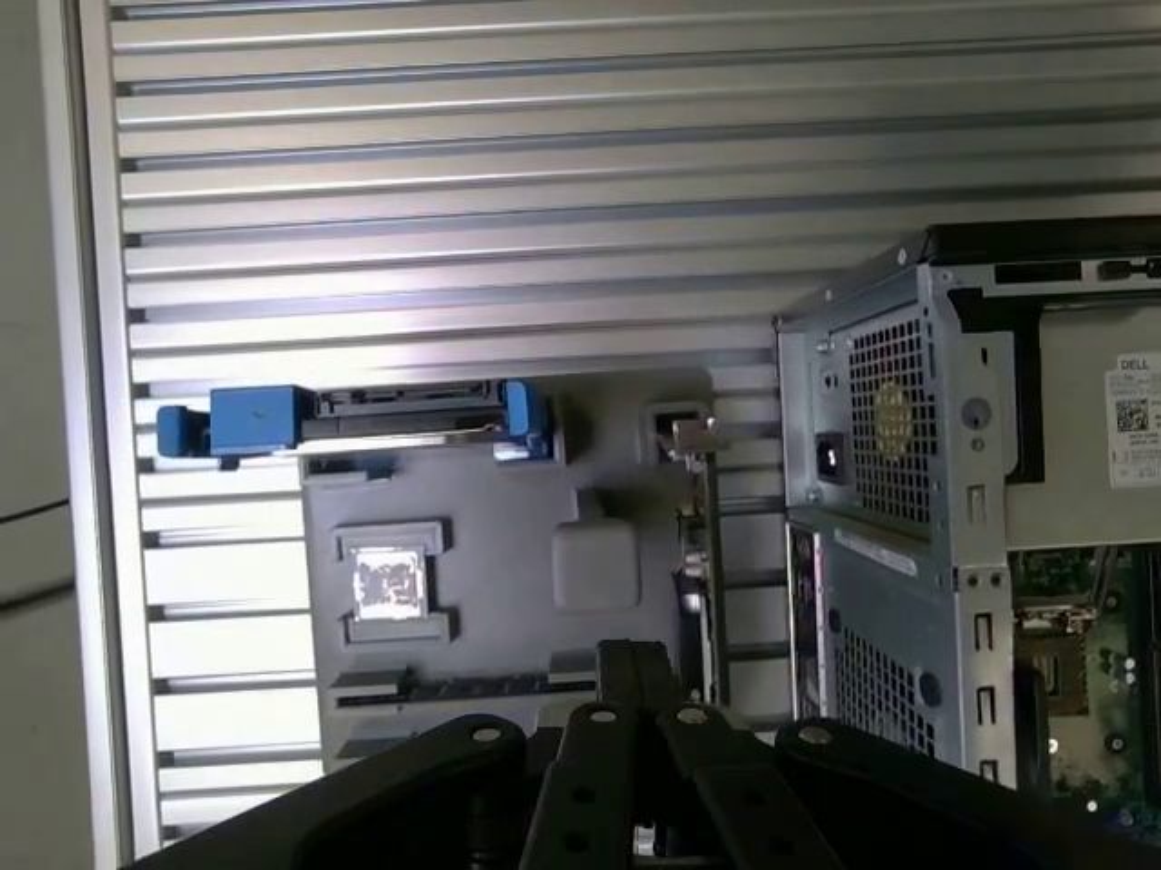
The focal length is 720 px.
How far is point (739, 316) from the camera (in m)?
0.378
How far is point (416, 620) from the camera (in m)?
0.364
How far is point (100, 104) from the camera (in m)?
0.373
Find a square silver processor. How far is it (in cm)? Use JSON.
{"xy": [389, 580], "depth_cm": 36.0}
